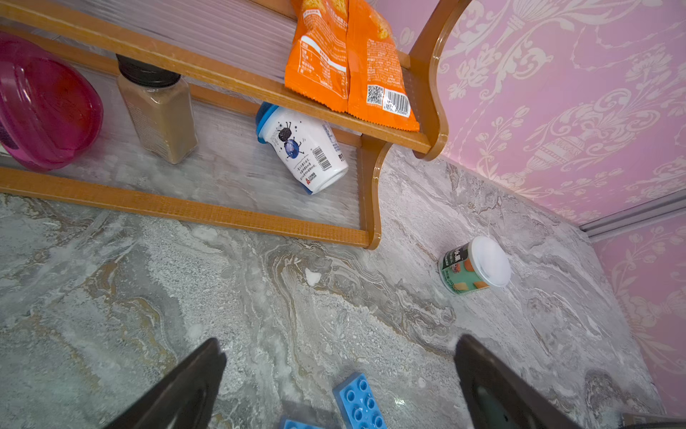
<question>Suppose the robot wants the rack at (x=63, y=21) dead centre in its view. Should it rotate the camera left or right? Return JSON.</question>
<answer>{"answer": "left"}</answer>
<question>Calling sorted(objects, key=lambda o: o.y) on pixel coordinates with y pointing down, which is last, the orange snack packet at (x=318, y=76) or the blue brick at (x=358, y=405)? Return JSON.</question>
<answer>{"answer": "the blue brick"}</answer>
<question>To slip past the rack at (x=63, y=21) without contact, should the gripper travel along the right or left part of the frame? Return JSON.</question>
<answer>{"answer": "right"}</answer>
